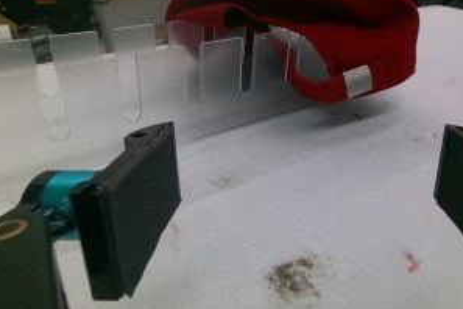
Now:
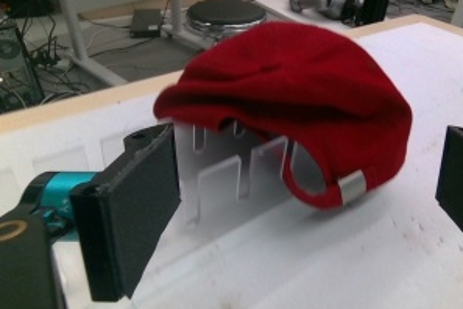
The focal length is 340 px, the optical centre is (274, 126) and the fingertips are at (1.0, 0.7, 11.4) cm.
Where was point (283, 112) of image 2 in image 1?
[288, 8]
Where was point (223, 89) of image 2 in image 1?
out of view
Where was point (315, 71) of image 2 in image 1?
out of view
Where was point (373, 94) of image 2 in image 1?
out of view
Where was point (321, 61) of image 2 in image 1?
out of view
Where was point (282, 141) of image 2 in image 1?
[287, 36]
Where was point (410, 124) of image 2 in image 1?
[418, 26]
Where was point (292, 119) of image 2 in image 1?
[296, 13]
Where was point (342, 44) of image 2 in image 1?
out of view
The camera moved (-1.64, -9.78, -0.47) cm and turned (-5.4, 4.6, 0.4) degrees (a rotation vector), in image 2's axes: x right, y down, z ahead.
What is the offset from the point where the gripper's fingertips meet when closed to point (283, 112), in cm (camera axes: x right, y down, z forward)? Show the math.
In image 1: (288, 8)
Lens distortion: small
Corrected for the turn = (288, 8) rotated by (5.4, -4.6, -0.4) degrees = (260, -29)
Shift in y = -29 − 112 = -141 px
Pixels from centre = -29 − 126 = -155 px
Depth = (focal length × move down − pixels from centre × move ahead) / shift = (340 × (-9.78) − (-155) × (-0.47)) / (-141) = (-3325.2 − 72.85) / (-141) = -3398.05 / (-141) = 24.1 cm
Right of the camera = (x − centre x) × depth / focal length = (283 − 274) × 24.1 / 340 = 0.6 cm
Down from the camera = (y − centre y) × depth / focal length = (112 − 126) × 24.1 / 340 = -1.0 cm
From the fingertips = (right, down, depth) − fingertips = (0.6, -1.0, 24.1) − (1.0, 0.7, 11.4) = (-0.4, -1.7, 12.7) cm
Between the fingers? no
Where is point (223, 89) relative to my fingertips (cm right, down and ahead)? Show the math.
In image 1: out of view, so can't triangulate
Depth by eye ≈ 23.3 cm
Right of the camera = (x − centre x) × depth / focal length = (223 − 274) × 23.3 / 340 = -3.5 cm
Down from the camera = (y − centre y) × depth / focal length = (89 − 126) × 23.3 / 340 = -2.5 cm
From the fingertips = (right, down, depth) − fingertips = (-3.5, -2.5, 23.3) − (1.0, 0.7, 11.4) = (-4.5, -3.2, 11.9) cm
Between the fingers? no
